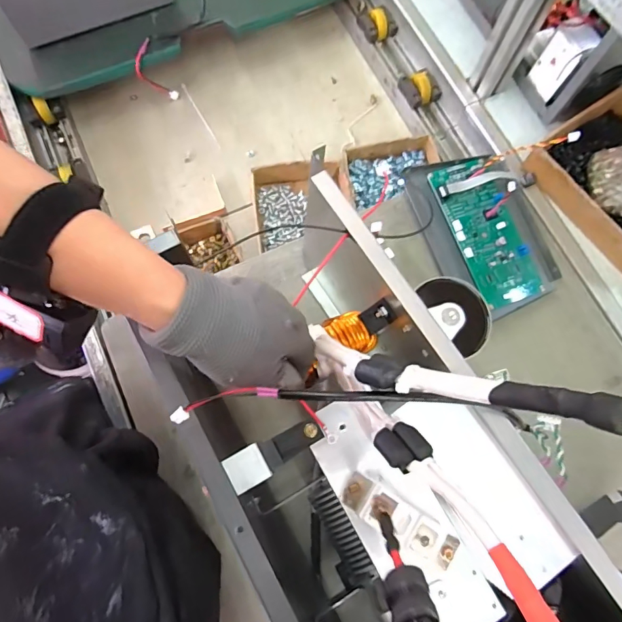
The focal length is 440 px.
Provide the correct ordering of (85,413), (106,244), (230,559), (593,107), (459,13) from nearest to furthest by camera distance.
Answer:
1. (106,244)
2. (85,413)
3. (230,559)
4. (593,107)
5. (459,13)

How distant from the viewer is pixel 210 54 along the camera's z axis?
0.78 m

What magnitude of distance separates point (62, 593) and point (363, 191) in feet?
2.00

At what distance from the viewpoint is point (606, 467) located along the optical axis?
20.45 inches

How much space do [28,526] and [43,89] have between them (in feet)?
2.27

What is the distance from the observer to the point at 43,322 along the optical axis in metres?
0.27

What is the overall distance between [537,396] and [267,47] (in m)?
0.84

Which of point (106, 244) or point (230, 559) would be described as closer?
point (106, 244)

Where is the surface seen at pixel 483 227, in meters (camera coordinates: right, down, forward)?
(0.230, -0.111, 0.582)

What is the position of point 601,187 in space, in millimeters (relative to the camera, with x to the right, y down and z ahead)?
(383, -164, 577)

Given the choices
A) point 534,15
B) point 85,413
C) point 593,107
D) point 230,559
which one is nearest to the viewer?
point 85,413

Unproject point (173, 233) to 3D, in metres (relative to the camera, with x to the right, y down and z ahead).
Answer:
(-0.109, -0.061, 0.347)

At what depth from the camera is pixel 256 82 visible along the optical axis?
778 mm

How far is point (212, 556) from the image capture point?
0.40 meters

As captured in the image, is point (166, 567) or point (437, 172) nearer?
point (166, 567)

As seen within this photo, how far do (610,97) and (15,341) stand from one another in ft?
3.99

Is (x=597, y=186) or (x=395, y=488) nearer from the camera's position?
(x=395, y=488)

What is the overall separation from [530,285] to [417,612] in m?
0.49

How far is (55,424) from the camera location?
351 mm

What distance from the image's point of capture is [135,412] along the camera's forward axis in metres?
0.54

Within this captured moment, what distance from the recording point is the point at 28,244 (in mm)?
248

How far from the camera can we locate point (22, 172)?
0.734ft

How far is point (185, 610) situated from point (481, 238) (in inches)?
20.34
